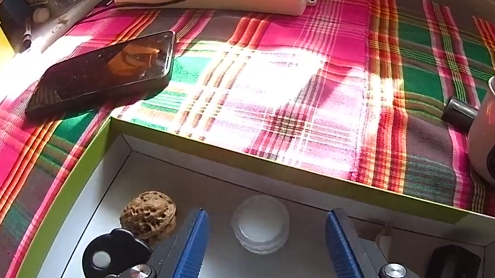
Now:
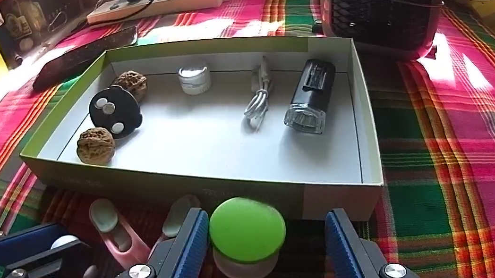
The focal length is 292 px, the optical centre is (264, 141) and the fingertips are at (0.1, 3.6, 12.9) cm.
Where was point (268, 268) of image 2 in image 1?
out of view
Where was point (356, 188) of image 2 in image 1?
out of view
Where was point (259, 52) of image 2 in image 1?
[373, 206]
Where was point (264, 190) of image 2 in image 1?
out of view
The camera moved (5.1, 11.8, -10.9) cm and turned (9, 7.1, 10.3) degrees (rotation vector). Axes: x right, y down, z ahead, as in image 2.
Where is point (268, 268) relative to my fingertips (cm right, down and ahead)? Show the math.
Same point in image 1: out of view, so can't triangulate
Depth ~ 12.2 cm
Right of the camera ~ 0.2 cm
Down from the camera ~ 5.7 cm
Offset = (right, down, depth) - fingertips = (0.2, 5.7, 12.2) - (0.1, 3.6, 12.9) = (0.1, 2.1, -0.7) cm
Would closing now pinch that exact spot? maybe
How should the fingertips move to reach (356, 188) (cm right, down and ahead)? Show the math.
Same point in image 1: out of view, so can't triangulate
Depth ~ 12.6 cm
Right of the camera ~ 4.2 cm
Down from the camera ~ 2.1 cm
Offset = (right, down, depth) - fingertips = (4.2, 2.1, 12.6) - (0.1, 3.6, 12.9) = (4.1, -1.5, -0.3) cm
Would closing now pinch that exact spot? maybe
